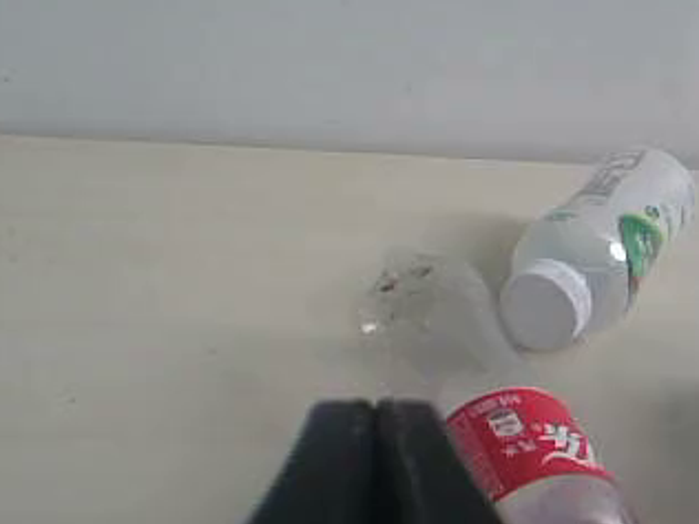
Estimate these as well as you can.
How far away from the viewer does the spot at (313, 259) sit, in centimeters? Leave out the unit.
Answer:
59.2
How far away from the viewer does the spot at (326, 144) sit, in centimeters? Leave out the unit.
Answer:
73.3
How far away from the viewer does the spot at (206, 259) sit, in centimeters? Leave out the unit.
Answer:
57.9
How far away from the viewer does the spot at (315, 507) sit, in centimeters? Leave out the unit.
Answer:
9.3
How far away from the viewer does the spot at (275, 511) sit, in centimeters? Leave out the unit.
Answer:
9.2
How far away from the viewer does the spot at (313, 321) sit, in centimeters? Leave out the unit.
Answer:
54.1
